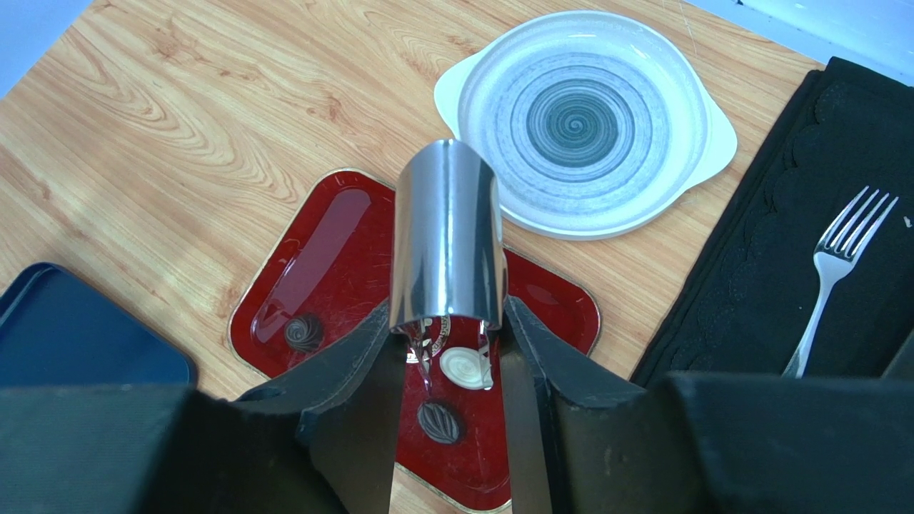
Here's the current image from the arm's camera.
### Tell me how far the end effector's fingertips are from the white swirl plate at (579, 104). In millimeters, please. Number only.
272

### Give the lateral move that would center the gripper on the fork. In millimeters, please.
right by 272

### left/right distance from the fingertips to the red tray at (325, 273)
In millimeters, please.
left by 98

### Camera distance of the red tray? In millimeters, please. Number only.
359

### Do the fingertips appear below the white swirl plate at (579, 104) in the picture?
yes

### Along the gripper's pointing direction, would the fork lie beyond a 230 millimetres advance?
no

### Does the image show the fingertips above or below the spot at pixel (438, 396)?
above

